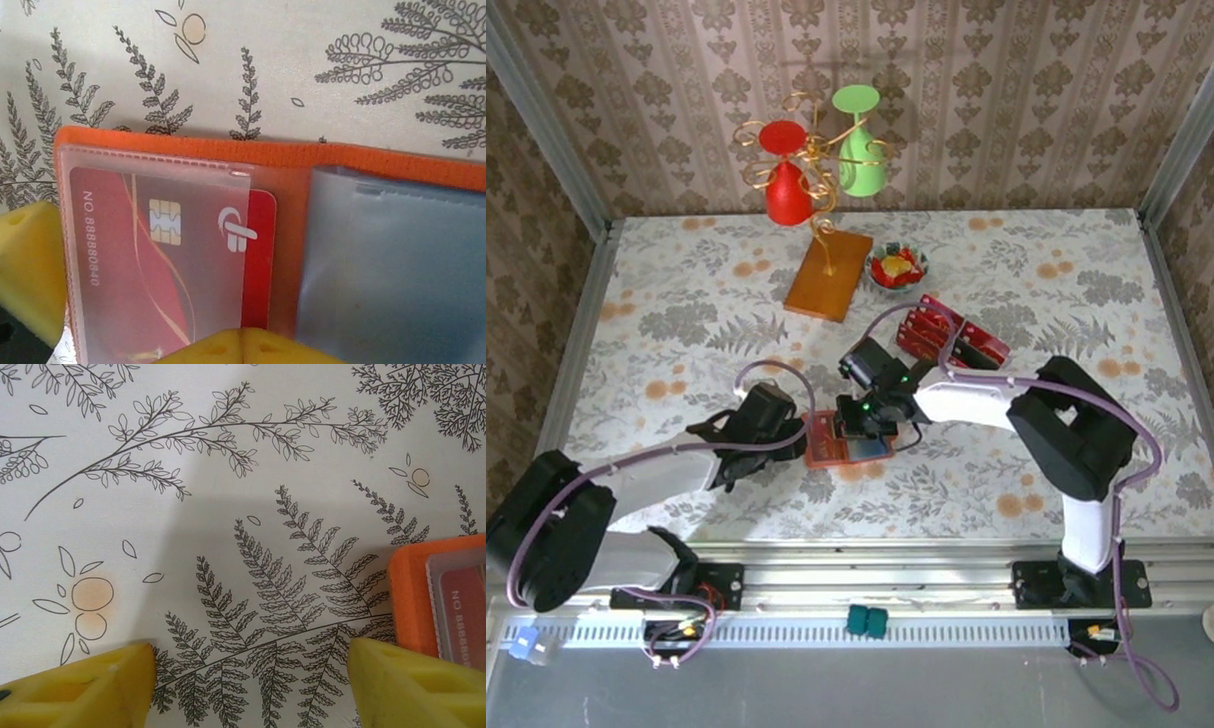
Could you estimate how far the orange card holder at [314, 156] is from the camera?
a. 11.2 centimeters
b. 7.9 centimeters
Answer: b.
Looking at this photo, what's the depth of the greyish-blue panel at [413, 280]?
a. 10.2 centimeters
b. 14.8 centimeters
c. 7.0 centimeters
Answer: c.
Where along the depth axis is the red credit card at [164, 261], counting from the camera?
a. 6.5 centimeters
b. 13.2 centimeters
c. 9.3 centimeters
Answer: c.
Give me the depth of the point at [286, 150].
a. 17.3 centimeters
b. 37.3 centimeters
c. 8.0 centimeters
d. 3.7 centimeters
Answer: c.
